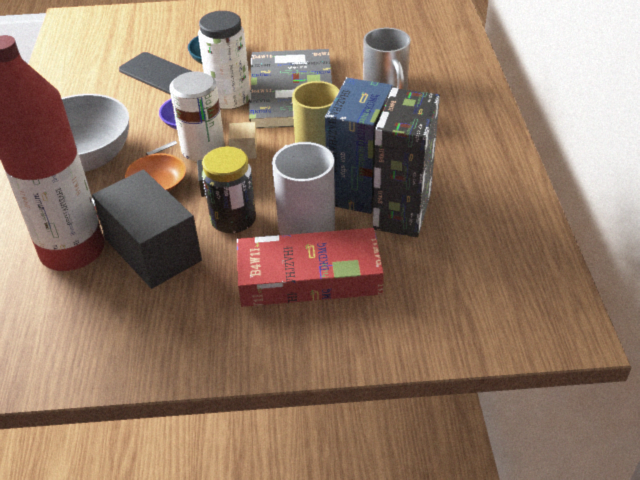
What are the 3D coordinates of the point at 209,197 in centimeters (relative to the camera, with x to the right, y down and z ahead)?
(-14.5, -5.6, 104.5)

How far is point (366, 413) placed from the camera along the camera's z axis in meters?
1.951

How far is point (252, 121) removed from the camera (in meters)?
1.247

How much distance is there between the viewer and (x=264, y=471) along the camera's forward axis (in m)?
1.847

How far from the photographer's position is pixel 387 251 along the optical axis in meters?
1.052

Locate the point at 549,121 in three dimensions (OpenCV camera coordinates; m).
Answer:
(0.374, -0.193, 1.301)

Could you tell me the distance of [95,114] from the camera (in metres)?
1.239

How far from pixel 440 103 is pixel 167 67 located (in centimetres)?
47.1

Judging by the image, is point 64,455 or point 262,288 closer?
point 262,288

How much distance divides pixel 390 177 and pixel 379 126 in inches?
2.90

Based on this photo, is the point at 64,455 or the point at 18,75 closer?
the point at 18,75

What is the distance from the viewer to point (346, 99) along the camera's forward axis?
1040mm

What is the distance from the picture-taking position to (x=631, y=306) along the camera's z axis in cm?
103.2

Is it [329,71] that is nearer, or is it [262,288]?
[262,288]

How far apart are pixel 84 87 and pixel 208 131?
323 millimetres

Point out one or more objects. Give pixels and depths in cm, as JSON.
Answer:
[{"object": "box", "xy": [148, 228], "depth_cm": 97.7}, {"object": "mug", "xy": [387, 61], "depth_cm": 124.6}]

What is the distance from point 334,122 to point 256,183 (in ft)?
0.634

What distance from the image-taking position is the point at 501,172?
116.1 cm
